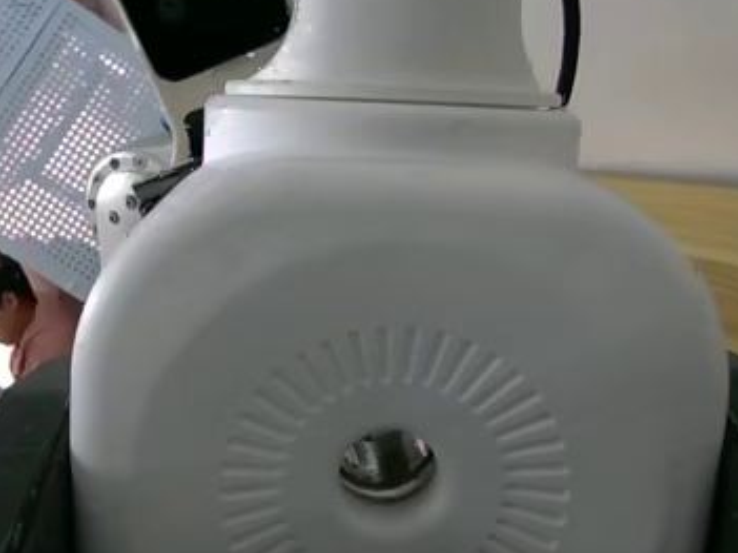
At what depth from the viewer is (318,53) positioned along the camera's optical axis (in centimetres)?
7.5

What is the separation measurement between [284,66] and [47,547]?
0.155ft

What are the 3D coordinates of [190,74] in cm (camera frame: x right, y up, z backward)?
(-4.9, 5.6, -22.5)

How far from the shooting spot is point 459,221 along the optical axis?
6.8cm

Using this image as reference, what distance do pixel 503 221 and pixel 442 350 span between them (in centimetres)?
1.2

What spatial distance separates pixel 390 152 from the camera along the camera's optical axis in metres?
0.071

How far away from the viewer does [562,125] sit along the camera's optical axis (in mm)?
73

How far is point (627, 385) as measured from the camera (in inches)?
2.76

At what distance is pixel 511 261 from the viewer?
68 millimetres

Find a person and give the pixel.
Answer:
(24, 318)

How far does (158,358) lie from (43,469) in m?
0.014

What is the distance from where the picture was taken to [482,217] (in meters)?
0.068

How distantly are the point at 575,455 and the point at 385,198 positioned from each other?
0.087 ft

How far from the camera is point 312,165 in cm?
6.9

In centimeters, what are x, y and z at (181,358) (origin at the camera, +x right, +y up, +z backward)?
(-1.5, -0.7, -6.7)
